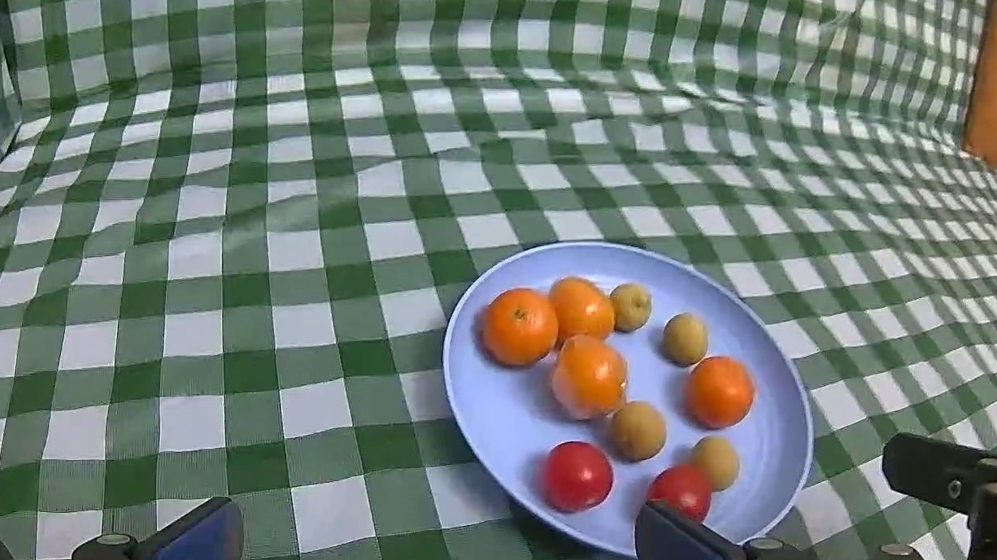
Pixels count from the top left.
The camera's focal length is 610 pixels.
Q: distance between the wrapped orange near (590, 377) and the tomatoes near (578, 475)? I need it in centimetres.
4.7 centimetres.
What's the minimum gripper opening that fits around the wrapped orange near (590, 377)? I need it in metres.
0.036 metres.
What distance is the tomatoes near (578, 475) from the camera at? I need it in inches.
9.7 inches.
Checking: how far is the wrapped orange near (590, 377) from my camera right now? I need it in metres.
0.270 metres.
